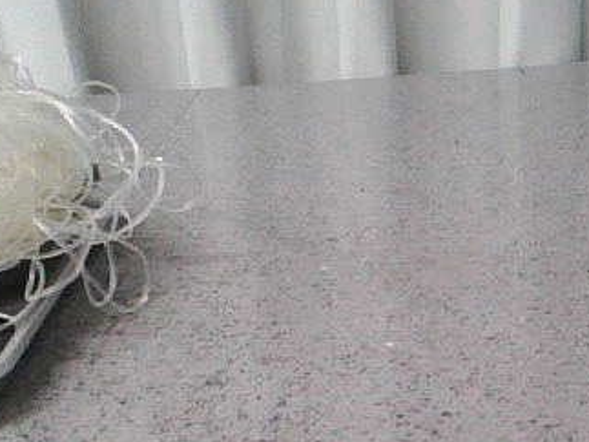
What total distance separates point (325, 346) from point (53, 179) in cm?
15.2

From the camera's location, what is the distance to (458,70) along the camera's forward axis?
2.655ft

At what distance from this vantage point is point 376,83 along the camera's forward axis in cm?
76.3

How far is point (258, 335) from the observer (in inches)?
14.23

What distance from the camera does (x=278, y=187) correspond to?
53.2 centimetres

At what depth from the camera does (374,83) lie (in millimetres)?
763

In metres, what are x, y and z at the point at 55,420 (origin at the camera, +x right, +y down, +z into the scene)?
(-0.082, 0.069, 0.318)

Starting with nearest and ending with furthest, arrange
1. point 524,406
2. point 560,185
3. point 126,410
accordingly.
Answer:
point 524,406
point 126,410
point 560,185

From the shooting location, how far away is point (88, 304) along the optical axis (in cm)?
40.6

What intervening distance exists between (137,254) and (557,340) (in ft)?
0.711

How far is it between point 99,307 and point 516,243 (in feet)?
0.636

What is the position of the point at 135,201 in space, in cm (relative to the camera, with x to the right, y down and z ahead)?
(-9.1, -1.1, 53.1)

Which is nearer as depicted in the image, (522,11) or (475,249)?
(475,249)

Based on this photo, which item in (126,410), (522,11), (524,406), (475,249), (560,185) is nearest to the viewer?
(524,406)

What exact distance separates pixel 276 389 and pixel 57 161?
0.165 m

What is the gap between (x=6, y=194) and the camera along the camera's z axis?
389mm

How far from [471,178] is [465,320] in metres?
0.178

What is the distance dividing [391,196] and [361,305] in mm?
136

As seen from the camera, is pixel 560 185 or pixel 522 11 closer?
pixel 560 185

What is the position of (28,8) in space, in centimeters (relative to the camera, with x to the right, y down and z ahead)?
(-22.2, -17.7, 79.7)

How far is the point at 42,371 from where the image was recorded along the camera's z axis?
352mm

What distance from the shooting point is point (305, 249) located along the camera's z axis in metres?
0.440
